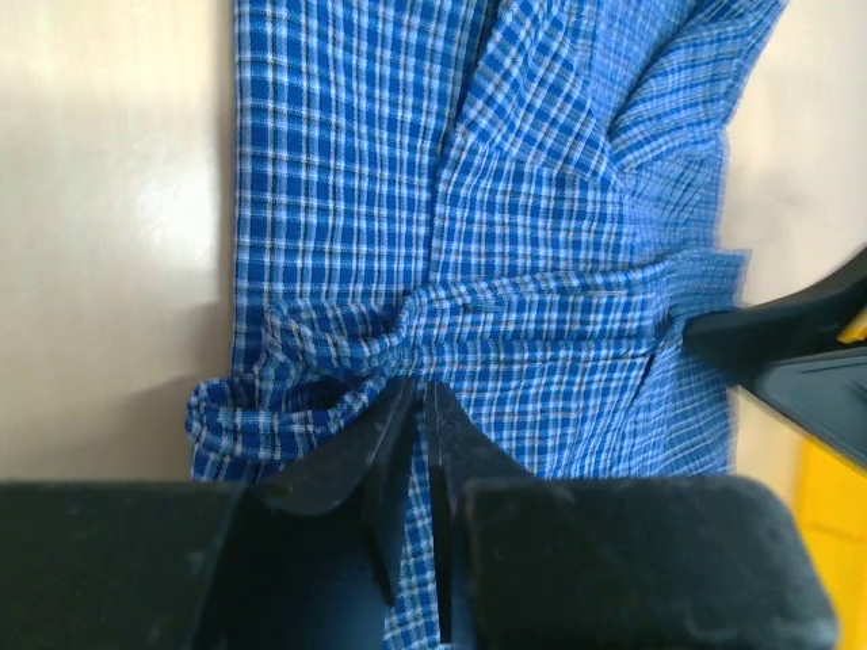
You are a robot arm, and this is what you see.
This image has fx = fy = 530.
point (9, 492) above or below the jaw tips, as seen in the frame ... Below.
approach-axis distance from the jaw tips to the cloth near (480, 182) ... 5.2 centimeters.
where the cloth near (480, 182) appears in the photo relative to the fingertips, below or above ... Above.
